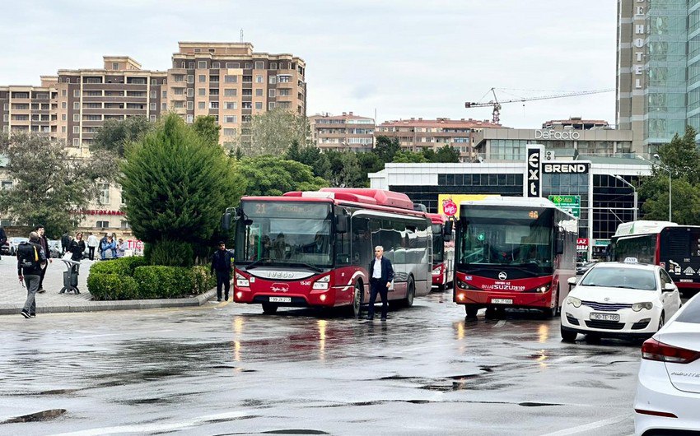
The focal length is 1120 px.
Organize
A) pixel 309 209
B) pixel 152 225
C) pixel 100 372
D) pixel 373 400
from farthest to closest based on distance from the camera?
pixel 152 225
pixel 309 209
pixel 100 372
pixel 373 400

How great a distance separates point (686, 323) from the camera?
8.05m

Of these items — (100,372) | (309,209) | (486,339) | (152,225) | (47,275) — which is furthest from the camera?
(47,275)

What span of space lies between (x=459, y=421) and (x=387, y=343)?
31.5 feet

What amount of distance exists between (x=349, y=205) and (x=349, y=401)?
17439 millimetres

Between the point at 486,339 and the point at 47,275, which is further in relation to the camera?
the point at 47,275

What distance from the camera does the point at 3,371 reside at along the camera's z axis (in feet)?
45.7

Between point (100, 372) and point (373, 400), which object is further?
point (100, 372)

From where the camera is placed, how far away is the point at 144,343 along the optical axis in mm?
18438

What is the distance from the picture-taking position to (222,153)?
3838 centimetres

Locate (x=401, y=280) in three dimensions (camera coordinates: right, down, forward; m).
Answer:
(1.48, 1.82, 32.38)

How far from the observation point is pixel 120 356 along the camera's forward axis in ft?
52.8

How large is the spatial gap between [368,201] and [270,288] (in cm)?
449

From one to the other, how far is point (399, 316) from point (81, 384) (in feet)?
54.7

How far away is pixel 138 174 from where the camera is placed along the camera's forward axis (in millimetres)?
32938

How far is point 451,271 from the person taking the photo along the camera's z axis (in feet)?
171

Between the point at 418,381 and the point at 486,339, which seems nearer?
the point at 418,381

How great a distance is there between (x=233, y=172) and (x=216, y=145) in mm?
1208

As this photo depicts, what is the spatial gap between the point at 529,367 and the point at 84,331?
921cm

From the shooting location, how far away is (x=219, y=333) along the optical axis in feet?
69.4

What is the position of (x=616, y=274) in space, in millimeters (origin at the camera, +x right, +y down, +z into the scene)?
(5204, 1102, 21922)

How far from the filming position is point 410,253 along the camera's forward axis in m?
33.5

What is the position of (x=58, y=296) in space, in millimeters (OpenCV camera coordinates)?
(-7972, 2154, 30734)
